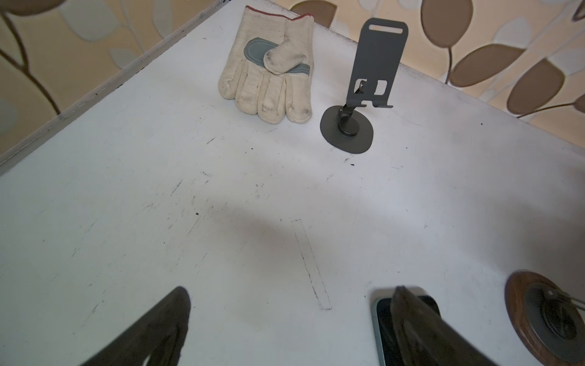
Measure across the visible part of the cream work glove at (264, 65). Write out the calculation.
Physical size: about 13.3 cm
Edges: (227, 60), (312, 72)
Size in the image = sqrt((312 - 227)^2 + (72 - 60)^2) = 86 px
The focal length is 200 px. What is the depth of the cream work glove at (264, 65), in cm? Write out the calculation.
Depth = focal length * physical size / size in the image = 200 * 13.3 / 86 = 30.9 cm
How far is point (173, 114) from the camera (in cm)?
26.7
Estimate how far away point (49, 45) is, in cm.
24.5
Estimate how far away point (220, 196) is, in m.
0.231
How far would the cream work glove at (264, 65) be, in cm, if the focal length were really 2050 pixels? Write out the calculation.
Depth = focal length * physical size / size in the image = 2050 * 13.3 / 86 = 317.0 cm
